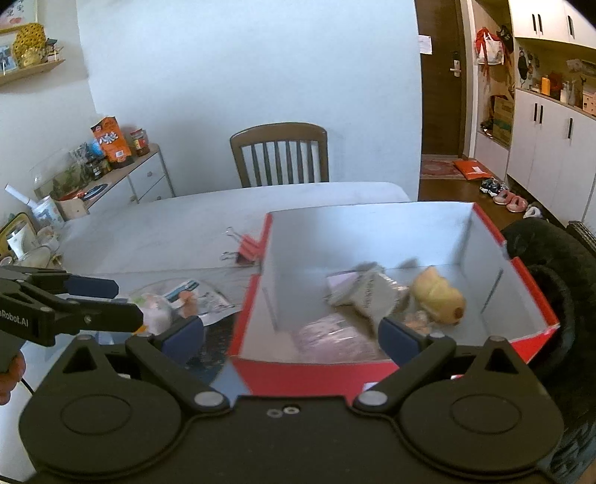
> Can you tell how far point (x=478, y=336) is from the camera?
~27.1 cm
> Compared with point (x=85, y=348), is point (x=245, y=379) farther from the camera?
yes
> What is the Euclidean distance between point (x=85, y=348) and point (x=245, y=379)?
~16.0 cm
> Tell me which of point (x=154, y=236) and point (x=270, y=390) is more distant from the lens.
point (x=154, y=236)
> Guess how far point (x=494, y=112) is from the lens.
~180.7 cm
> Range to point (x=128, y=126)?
~116.3 cm
